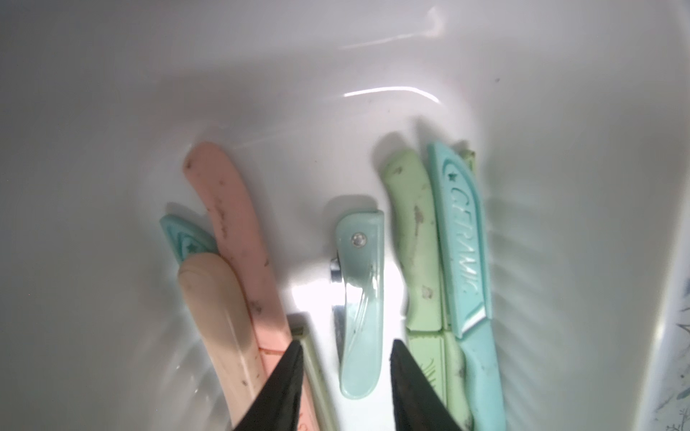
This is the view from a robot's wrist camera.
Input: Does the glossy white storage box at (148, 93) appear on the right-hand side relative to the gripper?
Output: no
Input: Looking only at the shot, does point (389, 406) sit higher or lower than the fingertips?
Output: lower
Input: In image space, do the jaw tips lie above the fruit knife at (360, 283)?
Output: no
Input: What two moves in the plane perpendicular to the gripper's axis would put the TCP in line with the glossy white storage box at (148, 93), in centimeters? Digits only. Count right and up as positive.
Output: -7.2, 8.6
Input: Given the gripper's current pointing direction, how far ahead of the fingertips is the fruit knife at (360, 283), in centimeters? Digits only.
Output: 2.7
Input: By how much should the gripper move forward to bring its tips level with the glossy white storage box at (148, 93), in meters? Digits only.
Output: 0.036
